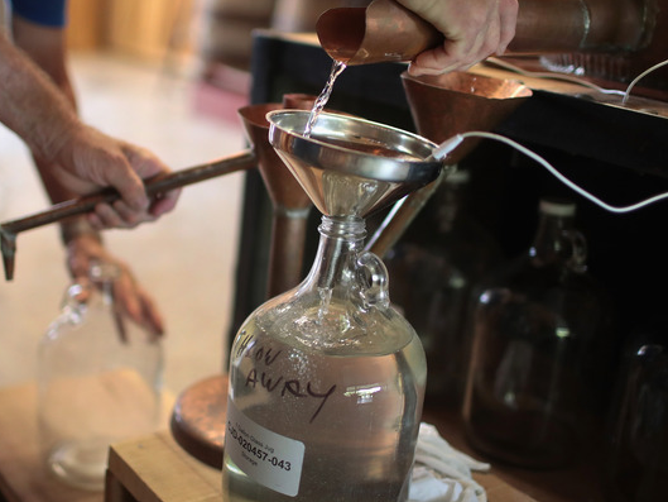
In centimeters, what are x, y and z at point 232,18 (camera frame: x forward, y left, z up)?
(408, 48, 111)

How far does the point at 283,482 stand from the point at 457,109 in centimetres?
35

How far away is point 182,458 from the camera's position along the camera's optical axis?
32.6 inches

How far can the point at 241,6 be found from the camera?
159 inches

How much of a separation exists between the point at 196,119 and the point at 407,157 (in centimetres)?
355

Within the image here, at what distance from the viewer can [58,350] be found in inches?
45.5

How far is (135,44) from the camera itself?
227 inches

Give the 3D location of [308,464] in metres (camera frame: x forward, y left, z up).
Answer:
(0.66, 0.02, -0.16)

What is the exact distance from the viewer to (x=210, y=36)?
414 cm

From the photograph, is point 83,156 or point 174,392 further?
point 174,392

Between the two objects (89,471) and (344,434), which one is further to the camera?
(89,471)

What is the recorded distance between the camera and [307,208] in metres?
0.86

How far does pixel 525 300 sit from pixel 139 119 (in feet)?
10.6

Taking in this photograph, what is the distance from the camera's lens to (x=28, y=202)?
2.78m

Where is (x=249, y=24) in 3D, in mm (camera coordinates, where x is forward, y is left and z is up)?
(4094, 404, 1079)

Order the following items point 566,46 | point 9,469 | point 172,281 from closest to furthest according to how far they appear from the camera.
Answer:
point 566,46 → point 9,469 → point 172,281

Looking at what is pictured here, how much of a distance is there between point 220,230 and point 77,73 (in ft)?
8.60

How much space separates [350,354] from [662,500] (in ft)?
1.42

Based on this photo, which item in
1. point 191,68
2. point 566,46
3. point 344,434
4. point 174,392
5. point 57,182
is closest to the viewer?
point 344,434

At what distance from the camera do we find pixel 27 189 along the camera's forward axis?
2.92 meters

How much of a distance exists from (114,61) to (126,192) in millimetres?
4898

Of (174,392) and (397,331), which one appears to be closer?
(397,331)

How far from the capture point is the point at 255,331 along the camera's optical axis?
0.70 m
